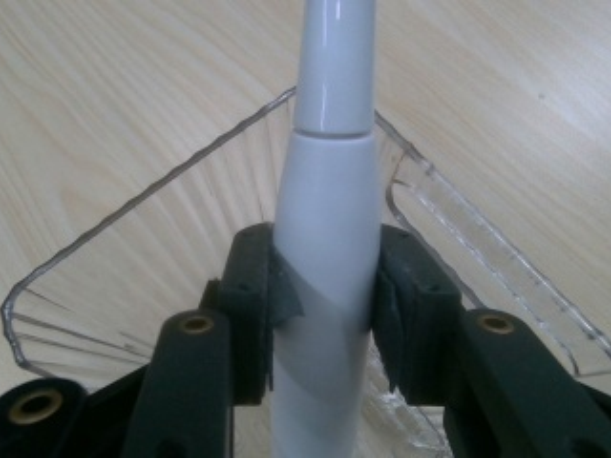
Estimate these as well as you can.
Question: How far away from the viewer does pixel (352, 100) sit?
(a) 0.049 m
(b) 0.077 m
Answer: b

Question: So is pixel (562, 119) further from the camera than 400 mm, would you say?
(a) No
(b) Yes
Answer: a

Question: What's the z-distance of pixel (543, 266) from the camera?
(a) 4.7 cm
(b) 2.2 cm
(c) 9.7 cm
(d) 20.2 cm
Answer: d

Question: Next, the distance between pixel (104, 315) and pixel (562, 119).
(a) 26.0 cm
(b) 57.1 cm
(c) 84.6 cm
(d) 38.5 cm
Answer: a

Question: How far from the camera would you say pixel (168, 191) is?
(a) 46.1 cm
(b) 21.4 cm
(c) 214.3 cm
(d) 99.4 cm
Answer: b

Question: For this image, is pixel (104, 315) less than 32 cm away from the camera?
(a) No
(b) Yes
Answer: b

